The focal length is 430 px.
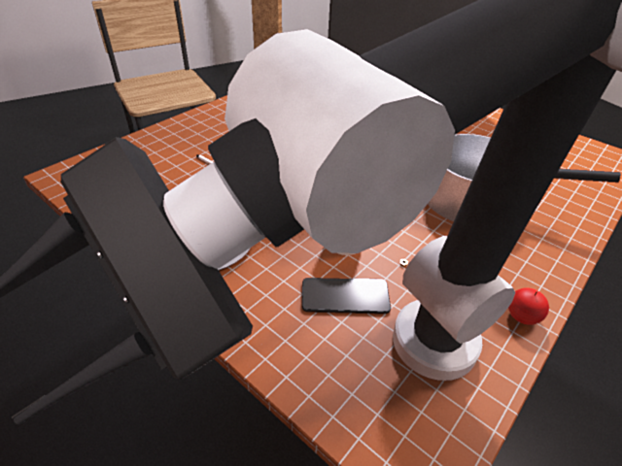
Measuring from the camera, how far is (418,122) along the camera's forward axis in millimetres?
231

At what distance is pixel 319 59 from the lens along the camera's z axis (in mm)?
248

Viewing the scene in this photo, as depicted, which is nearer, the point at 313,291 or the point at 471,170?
the point at 313,291

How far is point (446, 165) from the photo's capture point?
0.882 ft

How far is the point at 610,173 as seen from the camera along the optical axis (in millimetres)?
853

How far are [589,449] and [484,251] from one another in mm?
1324

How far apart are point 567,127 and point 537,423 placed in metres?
1.39

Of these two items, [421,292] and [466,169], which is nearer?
[421,292]

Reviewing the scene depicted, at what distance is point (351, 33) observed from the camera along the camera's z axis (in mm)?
944

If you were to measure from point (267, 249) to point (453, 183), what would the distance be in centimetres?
41.0

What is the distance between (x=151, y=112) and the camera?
209.3 cm

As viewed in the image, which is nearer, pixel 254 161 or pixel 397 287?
pixel 254 161

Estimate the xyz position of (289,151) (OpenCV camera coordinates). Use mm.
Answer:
(-12, -44, 232)

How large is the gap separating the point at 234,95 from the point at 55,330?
5.752ft

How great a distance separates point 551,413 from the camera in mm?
1494

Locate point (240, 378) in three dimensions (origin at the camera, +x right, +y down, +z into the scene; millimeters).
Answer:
(-110, 226, 665)

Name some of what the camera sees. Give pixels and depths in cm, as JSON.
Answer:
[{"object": "phone", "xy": [345, 295], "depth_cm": 77.0}]

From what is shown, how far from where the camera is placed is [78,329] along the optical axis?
1681 millimetres
